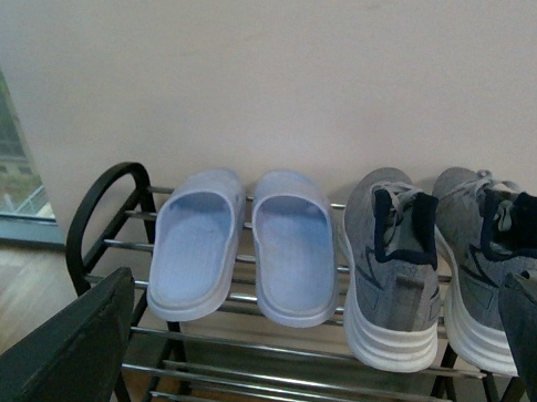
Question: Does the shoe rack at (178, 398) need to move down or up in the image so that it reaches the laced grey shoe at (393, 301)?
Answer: up

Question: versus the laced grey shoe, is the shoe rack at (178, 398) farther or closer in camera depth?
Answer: farther

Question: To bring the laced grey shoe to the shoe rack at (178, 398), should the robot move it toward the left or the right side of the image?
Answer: left

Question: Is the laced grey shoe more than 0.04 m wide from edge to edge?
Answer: Yes

